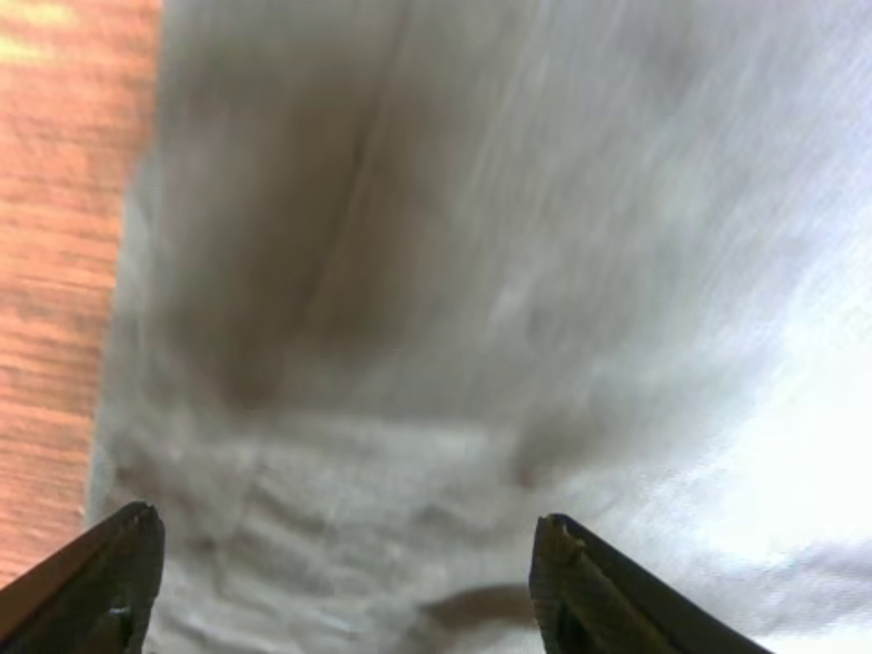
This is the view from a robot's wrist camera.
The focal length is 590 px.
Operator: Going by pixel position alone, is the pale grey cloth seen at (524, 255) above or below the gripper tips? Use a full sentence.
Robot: The pale grey cloth seen at (524, 255) appears above the gripper tips in the image.
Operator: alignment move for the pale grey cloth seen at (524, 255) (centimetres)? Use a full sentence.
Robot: Depth aside, aligning with the pale grey cloth seen at (524, 255) needs a move of 2.9cm to the right and 4.1cm up.
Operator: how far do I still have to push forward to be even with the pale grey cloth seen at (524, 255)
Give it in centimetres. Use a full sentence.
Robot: Along where the gripper points, the separation between its tips and the pale grey cloth seen at (524, 255) is 2.1cm.
